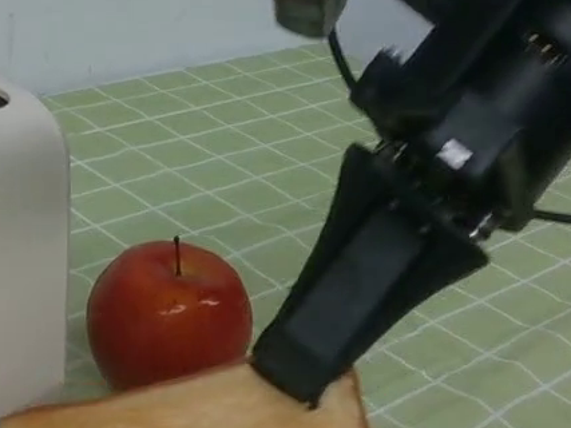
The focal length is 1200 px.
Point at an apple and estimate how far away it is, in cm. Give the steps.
Pixel: (165, 305)
Endpoints: (88, 328), (245, 289)
Apparent span = √((245 - 88)² + (328 - 289)²) = 162 px
Actual span ≈ 7.7 cm
Distance from the camera = focal length · actual span / apparent span = 1200 · 7.7 / 162 = 57.0 cm
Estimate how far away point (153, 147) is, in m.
0.897
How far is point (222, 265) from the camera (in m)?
0.594
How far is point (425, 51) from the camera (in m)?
0.368
